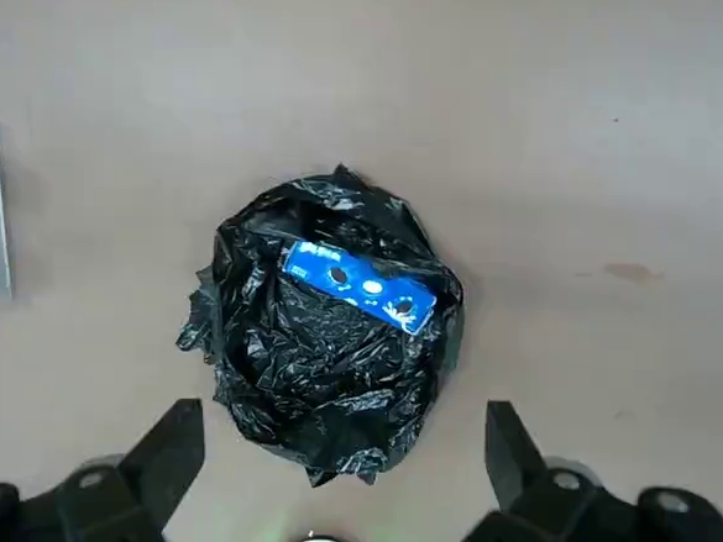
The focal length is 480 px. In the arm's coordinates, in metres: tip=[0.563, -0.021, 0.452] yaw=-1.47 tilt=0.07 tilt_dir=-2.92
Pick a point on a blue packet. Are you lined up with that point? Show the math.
Blue packet: at (360, 287)
Where the gripper would land: (368, 231)
Offset right in the picture ≈ -0.009 m
Offset up in the picture ≈ -0.068 m
Picture right, in the arm's axes = (cos(yaw), sin(yaw)) = (cos(-1.47), sin(-1.47)) = (0.101, -0.995)
Picture up, in the arm's axes = (-sin(yaw), cos(yaw)) = (0.995, 0.101)
Move = offset right · picture right + offset up · picture up = -0.009 · (0.101, -0.995) + (-0.068) · (0.995, 0.101) = (-0.069, 0.002) m
Goal = tip + move = (0.563, -0.021) + (-0.069, 0.002) = (0.494, -0.019) m
Distance to move = √((-0.069)² + 0.002²) = 0.069 m
Lined up (within 0.02 m)? 0.069 ≥ 0.02, so no
